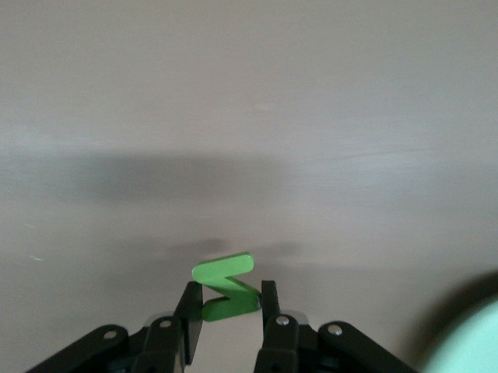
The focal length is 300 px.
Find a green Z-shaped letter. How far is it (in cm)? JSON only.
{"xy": [226, 289], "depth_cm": 14.4}
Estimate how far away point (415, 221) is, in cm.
19.4
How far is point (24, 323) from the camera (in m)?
0.19
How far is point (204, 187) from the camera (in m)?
0.19
